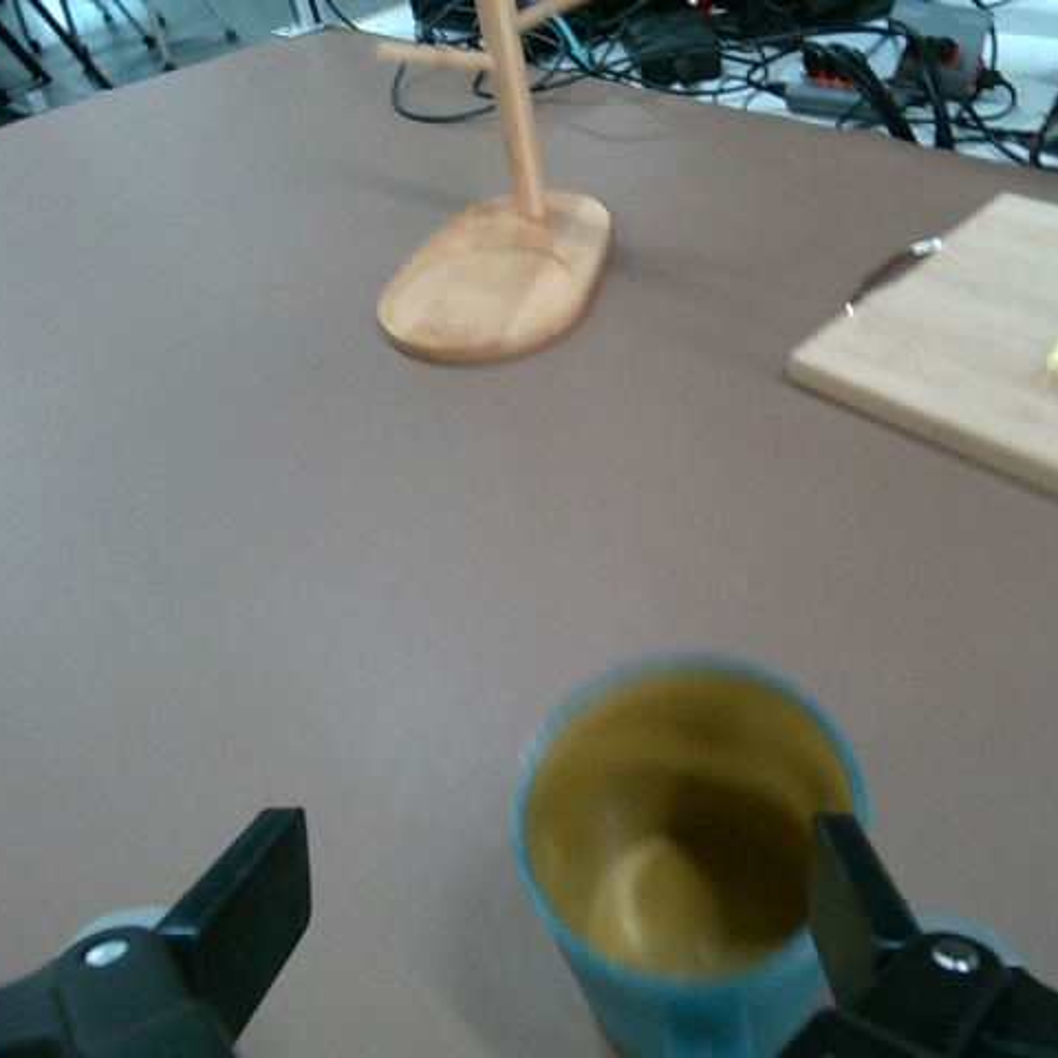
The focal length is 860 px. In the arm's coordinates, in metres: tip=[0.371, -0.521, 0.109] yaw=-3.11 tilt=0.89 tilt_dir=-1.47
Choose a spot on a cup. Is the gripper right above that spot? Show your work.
Cup: pixel (677, 781)
Going straight down, the gripper lands at: (582, 932)
Offset right in the picture ≈ 0.022 m
Offset up in the picture ≈ 0.059 m
Picture right, in the arm's axes = (cos(yaw), sin(yaw)) = (cos(-3.11), sin(-3.11)) = (-1.000, -0.032)
Picture up, in the arm's axes = (-sin(yaw), cos(yaw)) = (0.032, -1.000)
Move = offset right * picture right + offset up * picture up = 0.022 * (-1.000, -0.032) + 0.059 * (0.032, -1.000) = (-0.020, -0.060) m
New position = tip + move = (0.371, -0.521) + (-0.020, -0.060) = (0.351, -0.581) m
Length of the move = sqrt((-0.020)^2 + (-0.060)^2) = 0.063 m
Lined up (within 0.02 m)? 0.063 >= 0.02, so no
